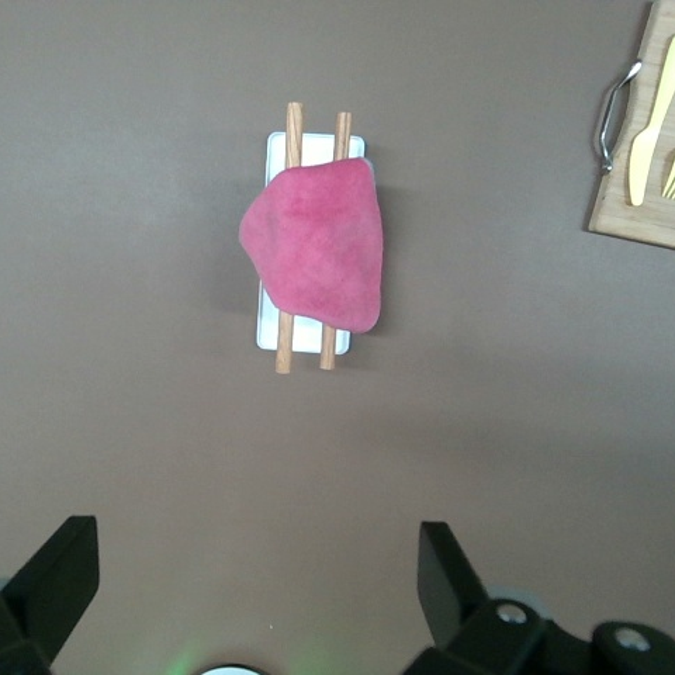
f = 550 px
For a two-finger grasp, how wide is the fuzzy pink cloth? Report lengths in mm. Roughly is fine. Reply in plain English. Something like 138 millimeters.
